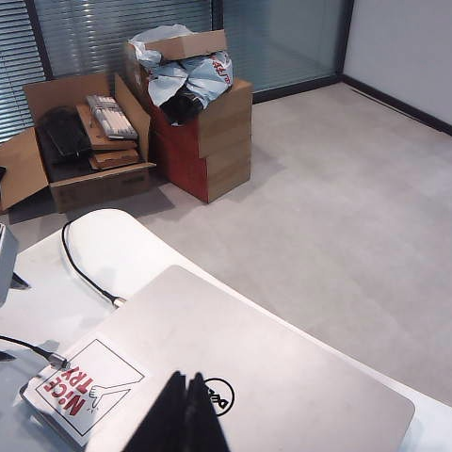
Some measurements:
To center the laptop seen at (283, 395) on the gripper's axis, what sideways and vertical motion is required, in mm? Right by 58 mm, down by 284 mm.
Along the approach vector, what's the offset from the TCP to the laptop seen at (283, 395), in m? Around 0.213 m.
